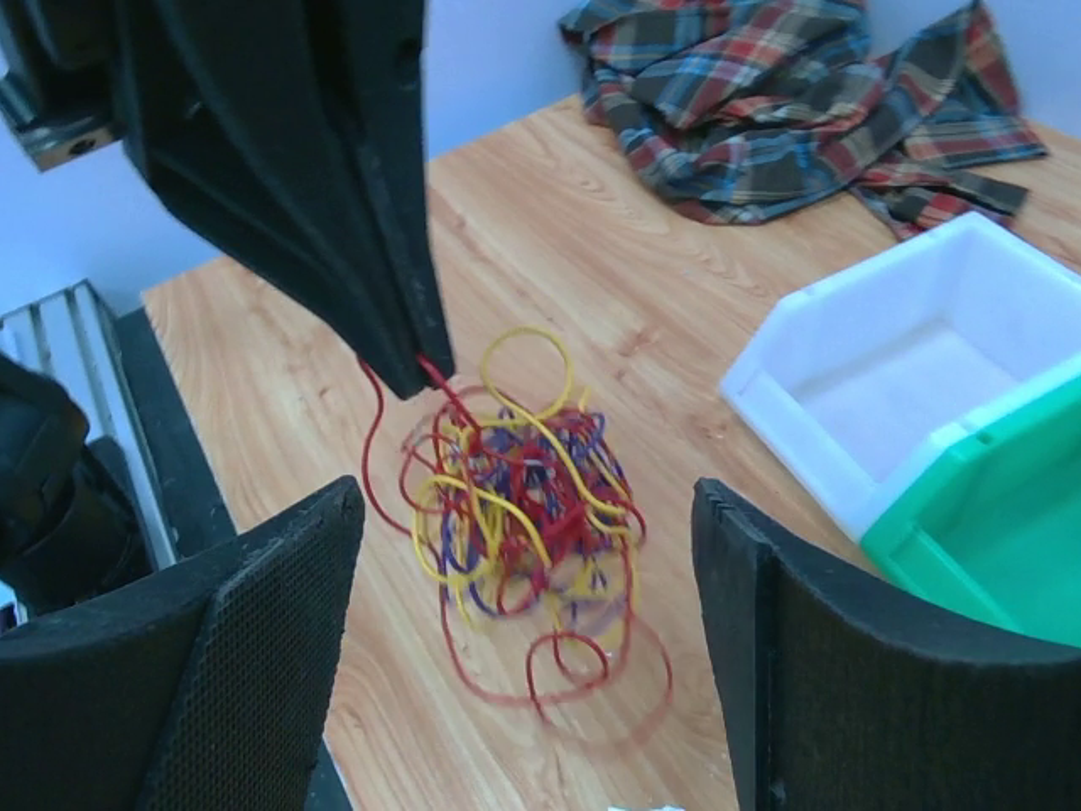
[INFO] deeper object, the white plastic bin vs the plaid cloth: The plaid cloth.
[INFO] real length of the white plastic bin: 18.6 cm.
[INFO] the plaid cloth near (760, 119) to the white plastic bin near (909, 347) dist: 24.7 cm.
